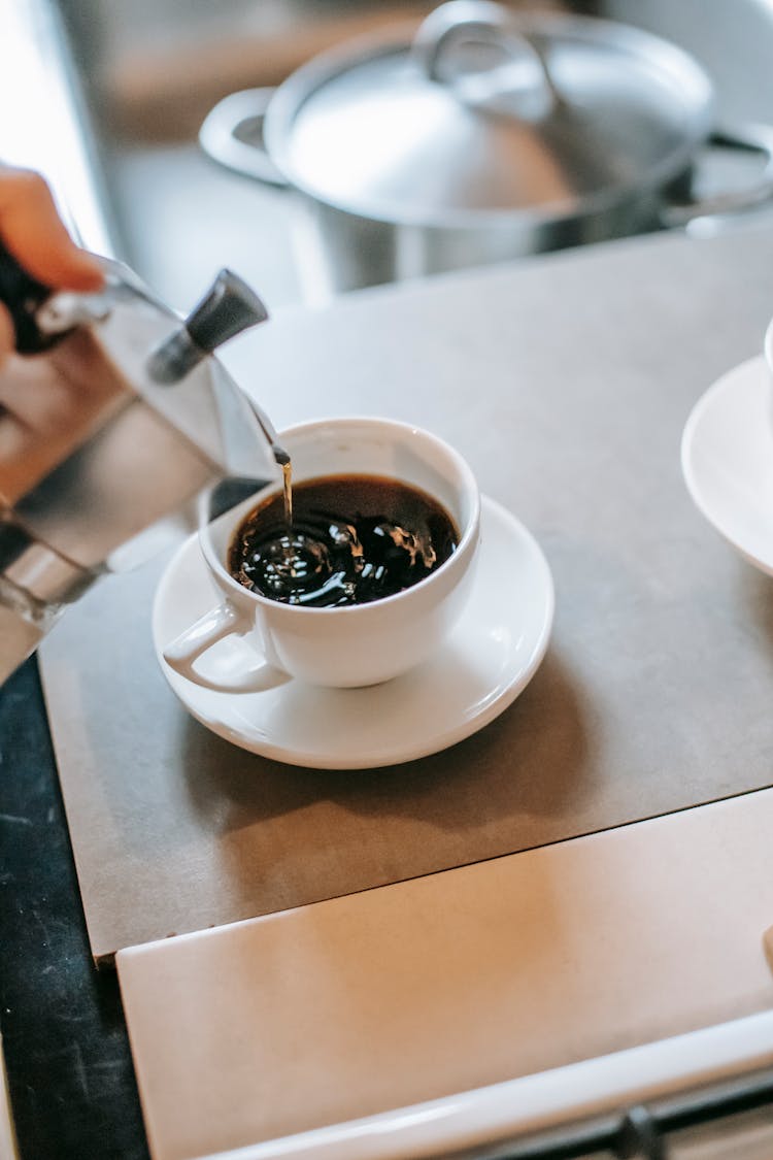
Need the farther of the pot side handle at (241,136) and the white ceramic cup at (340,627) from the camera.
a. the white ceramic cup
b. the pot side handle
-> b
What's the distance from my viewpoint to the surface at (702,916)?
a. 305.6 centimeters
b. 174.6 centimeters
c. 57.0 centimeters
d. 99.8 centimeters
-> c
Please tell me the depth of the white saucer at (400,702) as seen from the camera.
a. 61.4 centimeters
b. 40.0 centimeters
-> a
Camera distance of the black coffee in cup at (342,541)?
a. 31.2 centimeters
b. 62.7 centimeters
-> b
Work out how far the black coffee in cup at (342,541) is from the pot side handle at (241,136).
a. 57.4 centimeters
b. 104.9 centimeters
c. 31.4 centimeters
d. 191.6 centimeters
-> a
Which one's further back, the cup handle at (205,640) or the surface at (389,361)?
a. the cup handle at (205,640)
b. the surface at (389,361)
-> b
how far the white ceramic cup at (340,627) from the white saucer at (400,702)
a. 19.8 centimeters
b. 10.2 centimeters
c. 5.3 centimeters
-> c
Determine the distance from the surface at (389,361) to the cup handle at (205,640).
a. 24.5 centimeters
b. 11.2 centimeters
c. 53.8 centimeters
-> a
